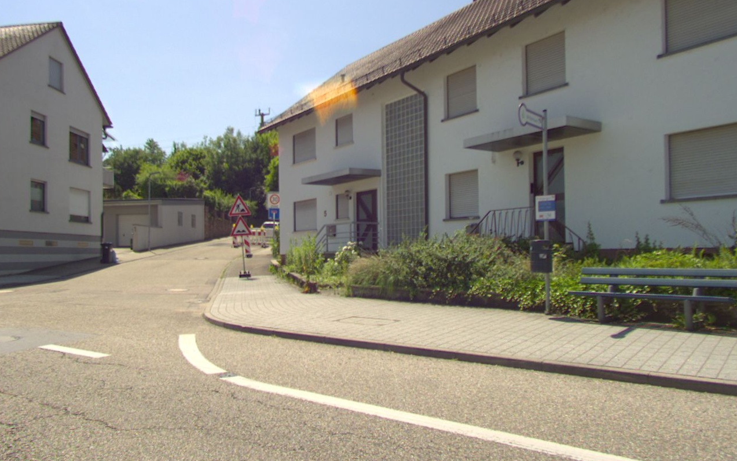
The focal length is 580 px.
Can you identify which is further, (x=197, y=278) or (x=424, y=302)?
(x=197, y=278)

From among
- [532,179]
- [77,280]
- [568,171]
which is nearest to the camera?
[568,171]

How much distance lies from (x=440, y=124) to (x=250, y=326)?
31.7ft

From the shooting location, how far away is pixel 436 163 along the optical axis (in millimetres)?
17123

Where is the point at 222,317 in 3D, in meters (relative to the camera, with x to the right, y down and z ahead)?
(-2.79, 1.60, 10.70)

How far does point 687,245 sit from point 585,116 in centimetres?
341

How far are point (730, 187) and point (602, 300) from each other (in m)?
3.87

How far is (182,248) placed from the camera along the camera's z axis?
126 feet

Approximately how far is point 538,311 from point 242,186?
226 feet

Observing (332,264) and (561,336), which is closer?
(561,336)

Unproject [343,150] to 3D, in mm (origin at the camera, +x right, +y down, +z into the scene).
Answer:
(-928, -2770, 20890)

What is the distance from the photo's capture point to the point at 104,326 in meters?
10.00

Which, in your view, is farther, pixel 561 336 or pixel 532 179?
pixel 532 179

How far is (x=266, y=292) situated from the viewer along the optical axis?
52.8 ft

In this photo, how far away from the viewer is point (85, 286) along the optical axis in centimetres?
1848

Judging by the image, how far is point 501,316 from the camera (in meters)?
10.1

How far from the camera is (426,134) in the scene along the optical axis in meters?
17.4

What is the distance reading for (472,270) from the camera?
11.7m

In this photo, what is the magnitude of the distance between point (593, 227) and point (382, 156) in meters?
7.71

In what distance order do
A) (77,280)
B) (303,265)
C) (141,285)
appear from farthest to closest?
(77,280), (141,285), (303,265)

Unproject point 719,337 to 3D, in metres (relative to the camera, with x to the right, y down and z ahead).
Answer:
(4.31, 1.30, 7.83)

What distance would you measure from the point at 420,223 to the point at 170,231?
2481 centimetres

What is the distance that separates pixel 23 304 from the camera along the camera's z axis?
13249 millimetres
